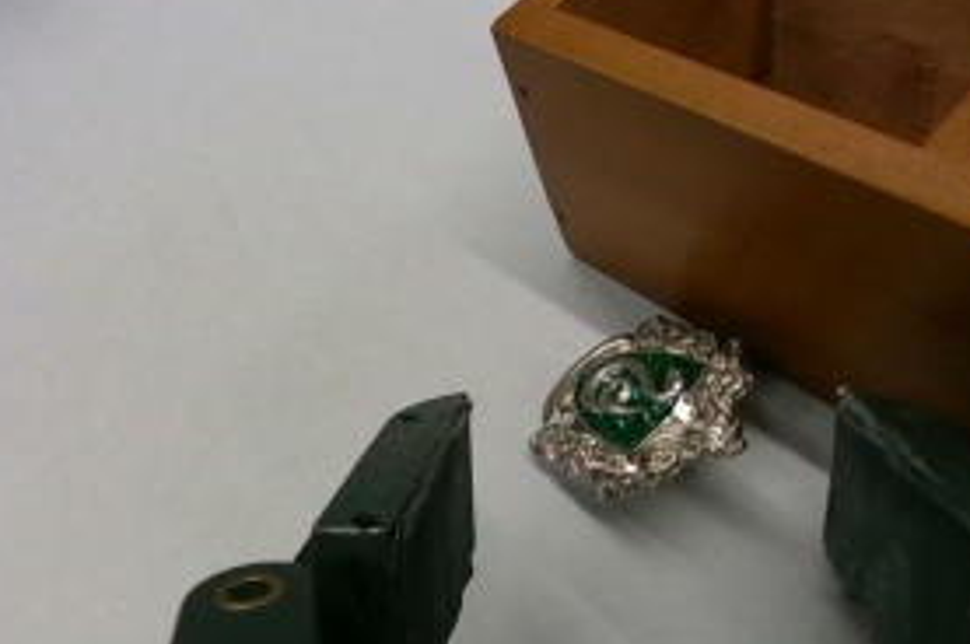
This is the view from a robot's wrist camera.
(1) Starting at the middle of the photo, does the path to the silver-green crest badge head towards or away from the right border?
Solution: Towards
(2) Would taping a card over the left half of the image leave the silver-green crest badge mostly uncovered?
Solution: Yes
